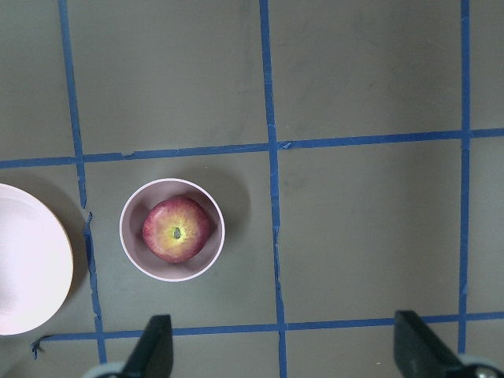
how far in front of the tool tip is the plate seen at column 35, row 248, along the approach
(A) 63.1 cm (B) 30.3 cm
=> (B) 30.3 cm
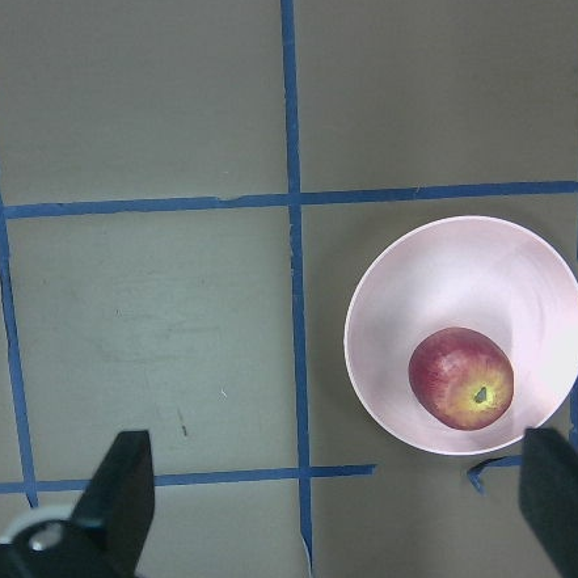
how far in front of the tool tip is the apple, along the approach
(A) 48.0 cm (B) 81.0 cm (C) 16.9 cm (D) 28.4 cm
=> (D) 28.4 cm
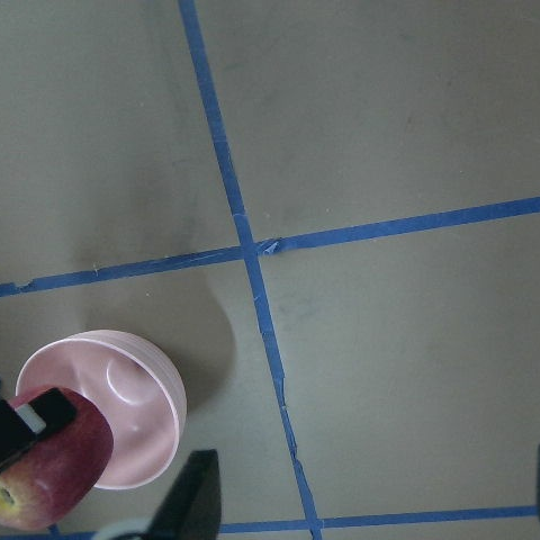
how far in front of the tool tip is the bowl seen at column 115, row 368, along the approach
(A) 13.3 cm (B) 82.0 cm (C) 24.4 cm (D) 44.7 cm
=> (C) 24.4 cm
